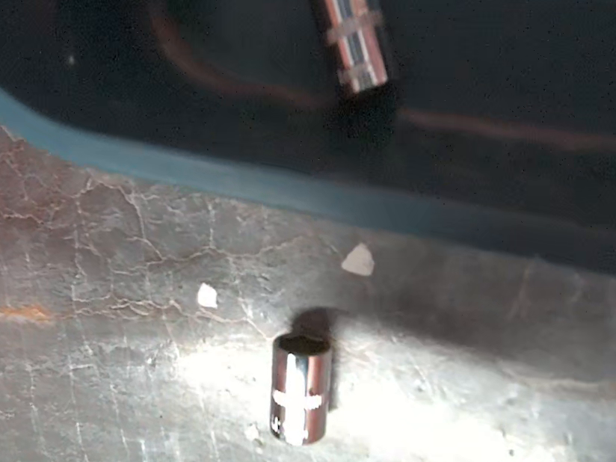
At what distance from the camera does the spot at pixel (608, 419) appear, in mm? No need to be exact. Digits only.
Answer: 132
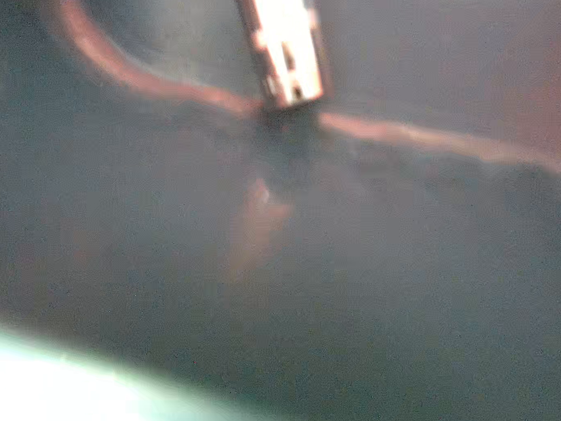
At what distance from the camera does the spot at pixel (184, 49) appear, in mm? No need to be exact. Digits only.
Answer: 64
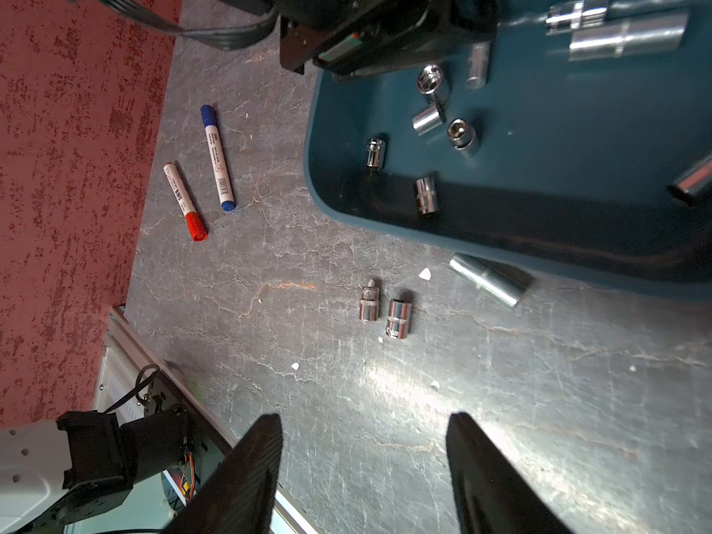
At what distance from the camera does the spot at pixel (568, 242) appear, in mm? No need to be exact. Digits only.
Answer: 176
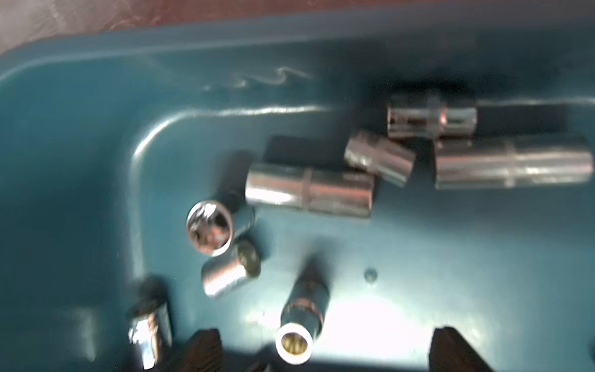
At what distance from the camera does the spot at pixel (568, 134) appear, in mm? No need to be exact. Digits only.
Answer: 107
